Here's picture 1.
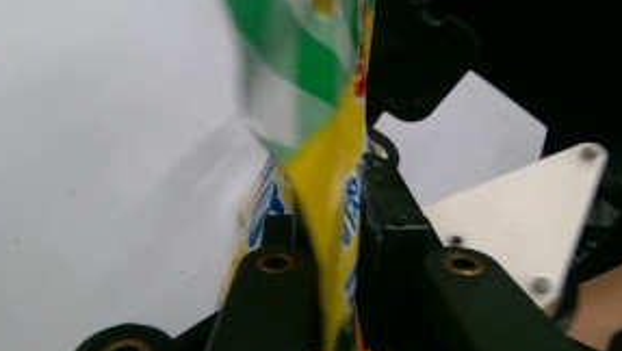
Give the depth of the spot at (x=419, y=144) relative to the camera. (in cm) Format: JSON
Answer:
{"estimate_cm": 46.0}
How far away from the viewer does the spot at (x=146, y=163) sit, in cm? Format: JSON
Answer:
{"estimate_cm": 32.7}
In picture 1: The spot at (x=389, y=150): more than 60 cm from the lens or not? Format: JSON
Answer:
{"estimate": false}
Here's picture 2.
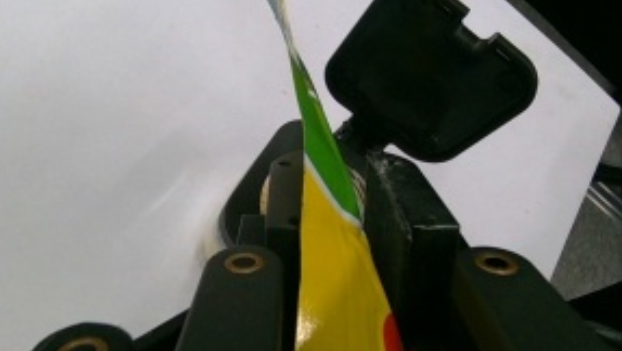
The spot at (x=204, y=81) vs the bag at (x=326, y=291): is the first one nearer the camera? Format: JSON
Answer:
{"estimate": false}
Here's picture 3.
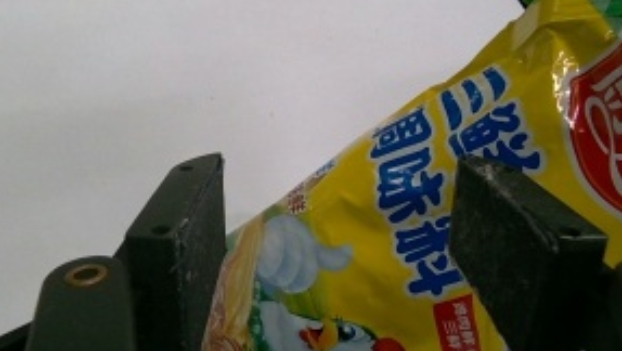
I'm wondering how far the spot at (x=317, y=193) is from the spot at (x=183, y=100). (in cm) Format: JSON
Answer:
{"estimate_cm": 13.4}
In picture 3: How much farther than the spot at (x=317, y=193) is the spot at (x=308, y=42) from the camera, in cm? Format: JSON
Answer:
{"estimate_cm": 18.3}
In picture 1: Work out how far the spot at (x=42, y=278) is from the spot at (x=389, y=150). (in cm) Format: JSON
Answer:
{"estimate_cm": 22.3}
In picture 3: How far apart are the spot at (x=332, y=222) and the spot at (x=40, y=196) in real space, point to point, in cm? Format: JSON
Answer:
{"estimate_cm": 13.3}
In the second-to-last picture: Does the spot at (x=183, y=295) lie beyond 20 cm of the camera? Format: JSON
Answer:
{"estimate": true}
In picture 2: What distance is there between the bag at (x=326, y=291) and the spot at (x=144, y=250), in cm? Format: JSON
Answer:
{"estimate_cm": 20.3}
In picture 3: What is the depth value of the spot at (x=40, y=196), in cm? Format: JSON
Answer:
{"estimate_cm": 19.8}
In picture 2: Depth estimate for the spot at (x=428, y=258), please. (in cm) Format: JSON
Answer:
{"estimate_cm": 8.2}
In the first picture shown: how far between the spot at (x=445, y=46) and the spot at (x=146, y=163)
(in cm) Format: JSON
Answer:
{"estimate_cm": 21.2}
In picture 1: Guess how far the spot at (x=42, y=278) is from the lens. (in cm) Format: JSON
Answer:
{"estimate_cm": 26.0}
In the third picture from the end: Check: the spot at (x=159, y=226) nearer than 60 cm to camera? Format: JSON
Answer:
{"estimate": true}
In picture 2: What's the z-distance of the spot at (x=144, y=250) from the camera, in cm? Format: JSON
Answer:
{"estimate_cm": 25.9}
